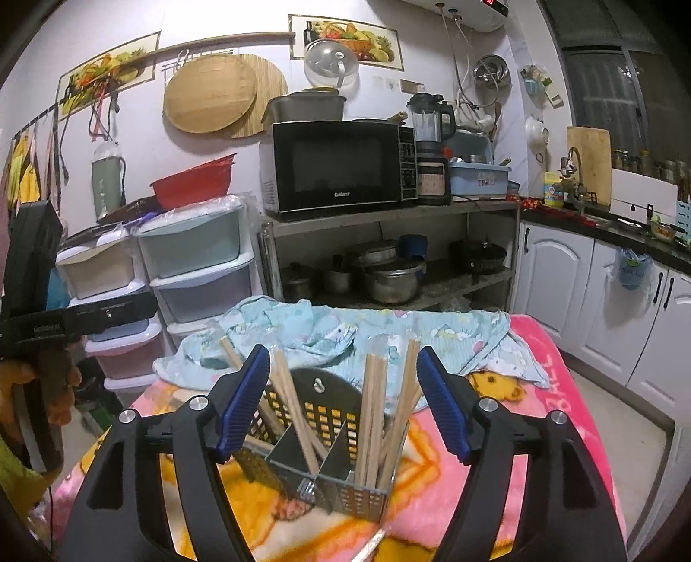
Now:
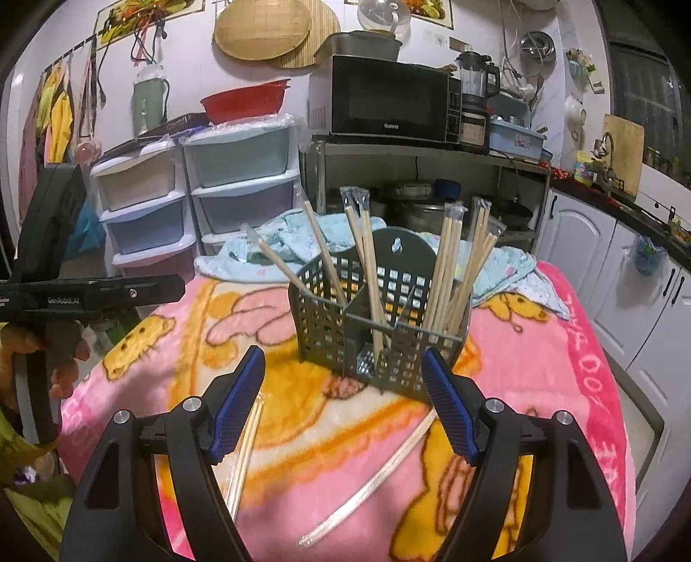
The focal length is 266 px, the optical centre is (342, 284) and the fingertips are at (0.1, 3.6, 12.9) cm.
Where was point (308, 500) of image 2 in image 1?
out of view
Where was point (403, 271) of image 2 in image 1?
[330, 408]
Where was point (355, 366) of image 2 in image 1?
[298, 492]
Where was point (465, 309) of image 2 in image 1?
[399, 445]
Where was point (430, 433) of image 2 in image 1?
[378, 551]
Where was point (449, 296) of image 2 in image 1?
[381, 432]
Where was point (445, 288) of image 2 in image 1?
[375, 425]
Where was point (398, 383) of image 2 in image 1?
[342, 507]
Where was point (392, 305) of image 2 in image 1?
[329, 434]
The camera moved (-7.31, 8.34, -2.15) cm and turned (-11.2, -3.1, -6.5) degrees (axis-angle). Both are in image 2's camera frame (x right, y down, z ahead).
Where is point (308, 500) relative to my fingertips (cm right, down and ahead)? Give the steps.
Match in image 1: out of view, so can't triangulate
Depth ≈ 17.6 cm
Right of the camera ≈ -3.1 cm
Down from the camera ≈ 19.2 cm
From the fingertips = (right, down, depth) − fingertips = (-3.1, 19.2, 17.6) − (0.1, 3.6, 12.9) = (-3.2, 15.6, 4.7) cm
Between the fingers? no
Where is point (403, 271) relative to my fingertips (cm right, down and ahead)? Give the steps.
Match in image 1: (330, 408)
Lens distortion: too large to triangulate
Depth ≈ 27.9 cm
Right of the camera = (x − centre x) × depth ÷ focal length = (403 − 342) × 27.9 ÷ 266 = 6.4 cm
Down from the camera = (y − centre y) × depth ÷ focal length = (271 − 284) × 27.9 ÷ 266 = -1.4 cm
From the fingertips = (right, down, depth) − fingertips = (6.4, -1.4, 27.9) − (0.1, 3.6, 12.9) = (6.3, -5.0, 15.0) cm
Between the fingers? no
